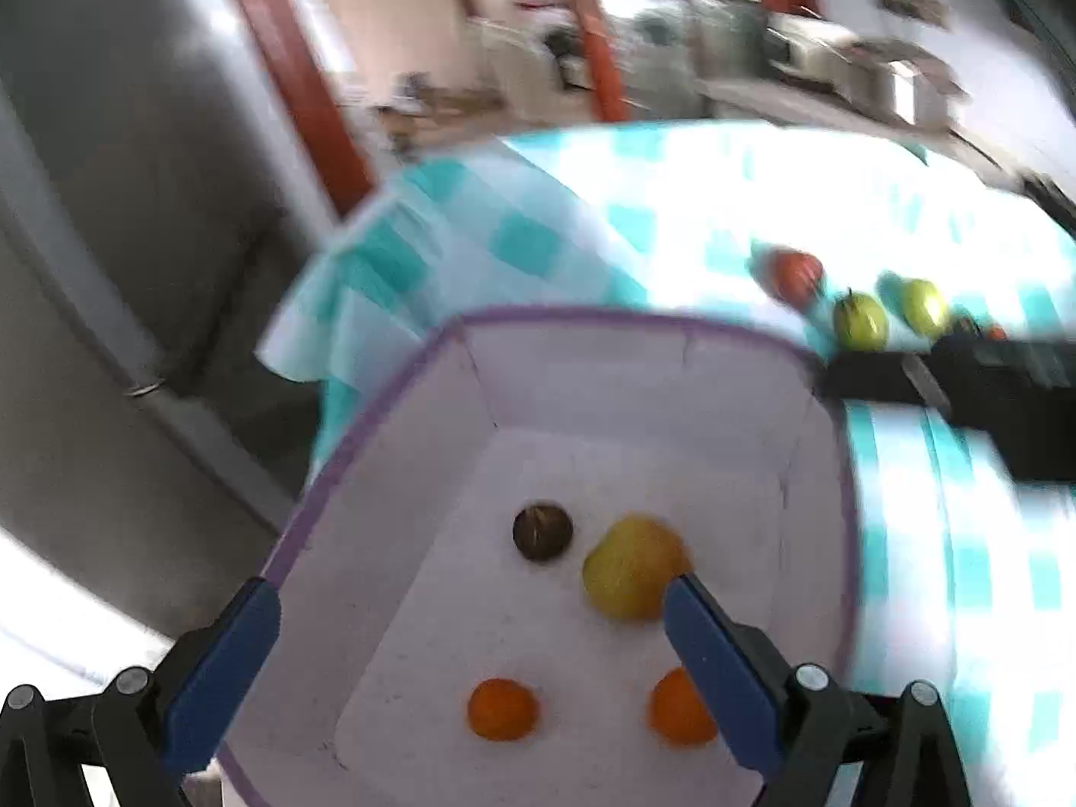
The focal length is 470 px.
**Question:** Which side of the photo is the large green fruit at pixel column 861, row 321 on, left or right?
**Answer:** Right.

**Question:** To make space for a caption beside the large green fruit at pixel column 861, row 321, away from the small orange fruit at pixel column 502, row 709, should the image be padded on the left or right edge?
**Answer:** Right.

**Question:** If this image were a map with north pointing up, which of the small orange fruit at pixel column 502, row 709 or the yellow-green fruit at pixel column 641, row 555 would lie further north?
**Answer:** The yellow-green fruit.

